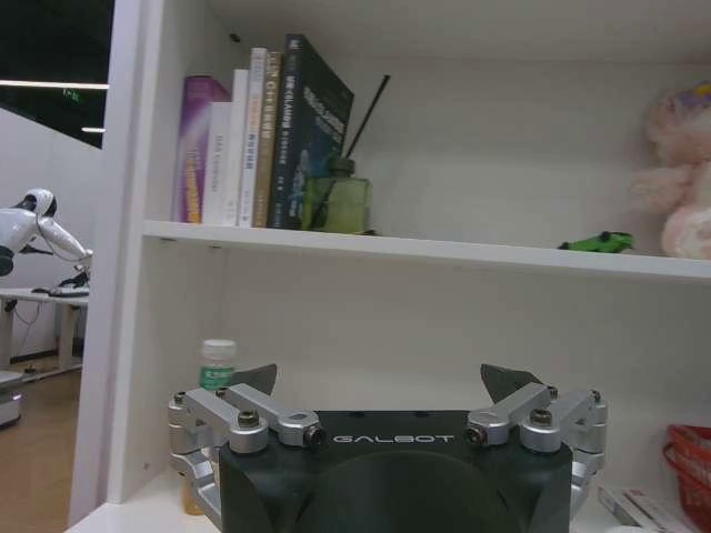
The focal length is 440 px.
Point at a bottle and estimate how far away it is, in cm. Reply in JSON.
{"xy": [218, 350], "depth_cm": 52.9}
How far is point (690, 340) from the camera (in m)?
0.66
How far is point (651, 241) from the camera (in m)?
0.67
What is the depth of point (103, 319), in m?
0.79
